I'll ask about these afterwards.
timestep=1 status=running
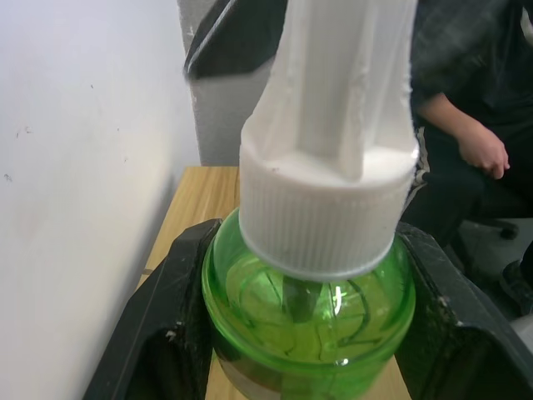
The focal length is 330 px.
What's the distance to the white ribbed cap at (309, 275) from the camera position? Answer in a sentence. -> The depth of the white ribbed cap at (309, 275) is 5.6 cm.
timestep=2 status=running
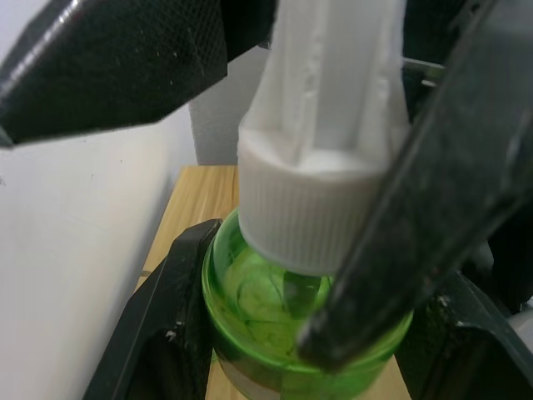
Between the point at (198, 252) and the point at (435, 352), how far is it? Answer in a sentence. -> The segment joining the point at (435, 352) and the point at (198, 252) has a length of 5.0 cm.
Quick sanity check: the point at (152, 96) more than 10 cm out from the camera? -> No
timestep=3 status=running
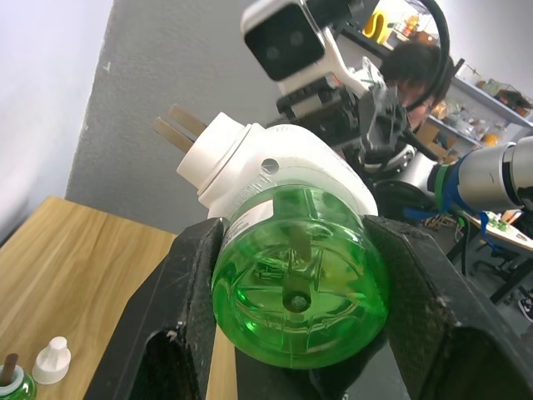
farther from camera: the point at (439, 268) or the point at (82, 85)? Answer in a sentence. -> In this photo, of the point at (439, 268) and the point at (82, 85), the more distant one is the point at (82, 85).
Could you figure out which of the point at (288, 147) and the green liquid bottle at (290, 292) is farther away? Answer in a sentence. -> Comparing the point at (288, 147) with the green liquid bottle at (290, 292), the object at greater depth is the point at (288, 147).
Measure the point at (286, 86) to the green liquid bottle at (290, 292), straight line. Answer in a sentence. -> The estimated distance from the green liquid bottle at (290, 292) to the point at (286, 86) is 16.3 cm.
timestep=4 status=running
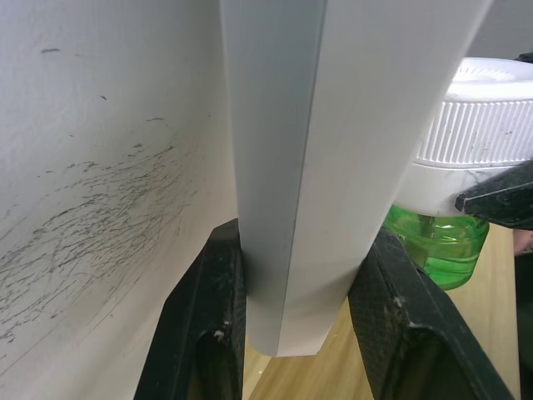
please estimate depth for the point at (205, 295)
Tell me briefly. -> The camera depth at the point at (205, 295) is 6.3 cm.
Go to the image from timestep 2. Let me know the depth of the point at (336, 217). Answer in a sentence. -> Along the camera's viewing axis, the point at (336, 217) is 5.4 cm out.
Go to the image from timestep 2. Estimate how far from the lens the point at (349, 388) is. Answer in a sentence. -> From the lens, the point at (349, 388) is about 6.6 cm away.
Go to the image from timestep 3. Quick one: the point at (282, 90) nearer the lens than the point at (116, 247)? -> Yes
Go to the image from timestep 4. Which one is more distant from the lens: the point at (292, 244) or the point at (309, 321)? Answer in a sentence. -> Looking at the point at (292, 244) and the point at (309, 321), the one further back is the point at (309, 321).
